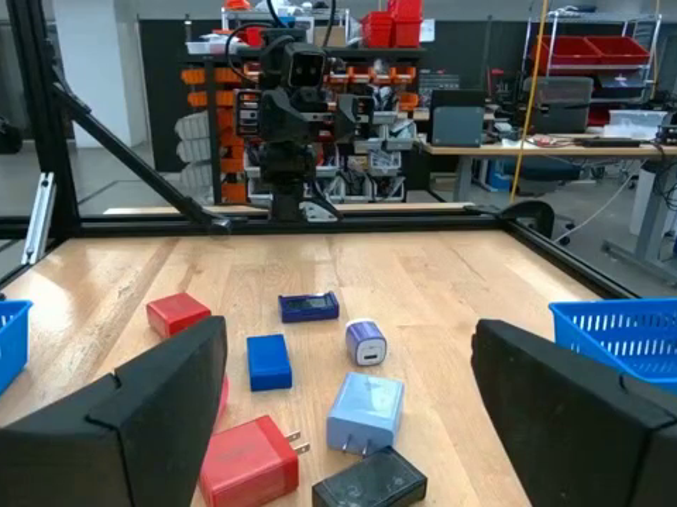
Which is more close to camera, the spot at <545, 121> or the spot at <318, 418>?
spot at <318, 418>
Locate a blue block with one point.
<270, 361>
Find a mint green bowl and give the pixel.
no mint green bowl in view
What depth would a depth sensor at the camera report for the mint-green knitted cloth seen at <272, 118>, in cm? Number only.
not visible
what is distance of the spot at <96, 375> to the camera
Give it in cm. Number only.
37.6
